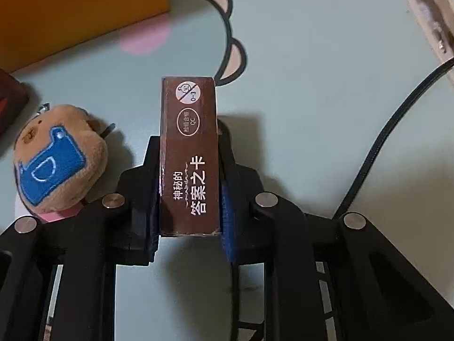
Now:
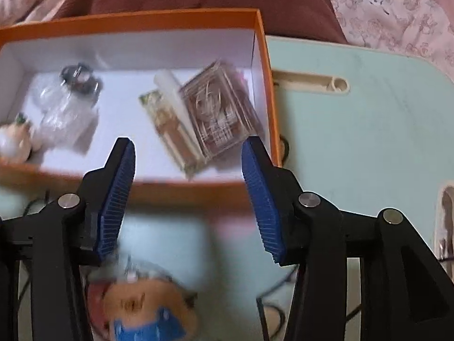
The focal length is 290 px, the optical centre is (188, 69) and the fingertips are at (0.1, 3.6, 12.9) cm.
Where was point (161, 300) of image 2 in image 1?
[55, 120]
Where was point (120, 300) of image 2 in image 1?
[23, 137]
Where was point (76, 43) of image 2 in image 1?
out of view
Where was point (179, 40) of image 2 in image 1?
out of view
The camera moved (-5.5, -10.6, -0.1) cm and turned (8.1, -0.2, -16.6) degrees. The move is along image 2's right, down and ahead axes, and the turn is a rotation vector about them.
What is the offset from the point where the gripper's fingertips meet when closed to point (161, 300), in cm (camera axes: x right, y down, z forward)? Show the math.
Same point in image 1: (55, 120)
Lens distortion: too large to triangulate
Depth: about 12.4 cm
Right of the camera: about -1.5 cm
Down from the camera: about 13.0 cm
Offset = (right, down, depth) - fingertips = (-1.5, 13.0, 12.4) - (0.1, 3.6, 12.9) = (-1.6, 9.4, -0.5) cm
Between the fingers? no
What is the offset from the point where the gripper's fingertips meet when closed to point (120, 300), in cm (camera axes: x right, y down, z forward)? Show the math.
Same point in image 1: (23, 137)
Lens distortion: too large to triangulate
Depth: about 12.5 cm
Right of the camera: about -3.9 cm
Down from the camera: about 13.3 cm
Offset = (right, down, depth) - fingertips = (-3.9, 13.3, 12.5) - (0.1, 3.6, 12.9) = (-4.0, 9.7, -0.4) cm
Between the fingers? no
